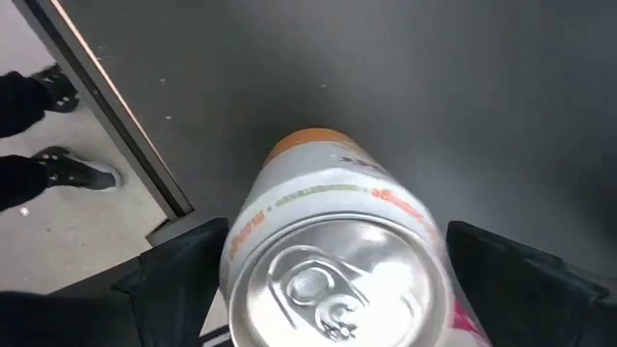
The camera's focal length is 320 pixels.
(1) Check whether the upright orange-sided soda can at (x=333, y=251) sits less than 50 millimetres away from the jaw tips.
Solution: yep
